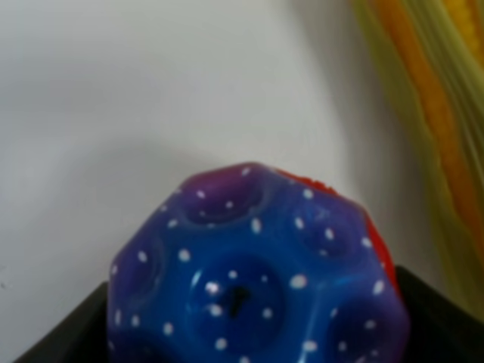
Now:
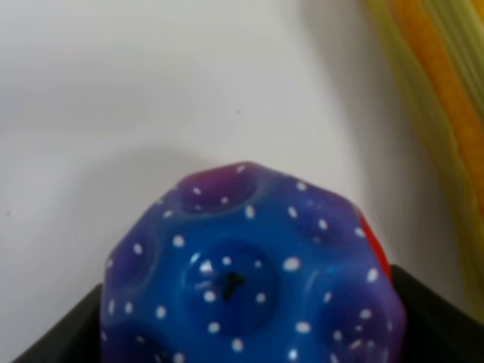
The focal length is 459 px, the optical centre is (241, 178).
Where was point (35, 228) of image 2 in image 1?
[50, 206]
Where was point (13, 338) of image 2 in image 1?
[34, 303]
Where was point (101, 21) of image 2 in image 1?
[102, 22]
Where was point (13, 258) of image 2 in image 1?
[32, 233]
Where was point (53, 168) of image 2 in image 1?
[64, 154]
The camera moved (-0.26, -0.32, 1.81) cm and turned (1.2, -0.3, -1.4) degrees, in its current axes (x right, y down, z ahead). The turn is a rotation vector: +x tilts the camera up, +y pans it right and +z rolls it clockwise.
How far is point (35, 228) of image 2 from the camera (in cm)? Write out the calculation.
Match in image 1: (50, 206)
Lens distortion: small
With the camera's turn undone = (50, 206) rotated by (-1.2, 0.3, 1.4) degrees = (52, 211)
Disparity in x = 52 - 35 = 17 px
Pixels from centre = 52 - 241 = -189 px
Depth = (focal length · move right - pixels from centre · move ahead) / disparity = (459 · (-0.26) - (-189) · 1.81) / 17 = (-119.34 - (-342.09)) / 17 = 222.75 / 17 = 13.1 cm
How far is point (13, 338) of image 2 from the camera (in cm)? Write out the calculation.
Match in image 1: (34, 303)
Lens distortion: small
With the camera's turn undone = (34, 303) rotated by (-1.2, 0.3, 1.4) degrees = (33, 308)
Disparity in y = 308 - 338 = -30 px
Pixels from centre = 308 - 178 = 130 px
Depth = (focal length · move down - pixels from centre · move ahead) / disparity = (459 · (-0.32) - 130 · 1.81) / (-30) = (-146.88 - 235.3) / (-30) = -382.18 / (-30) = 12.7 cm
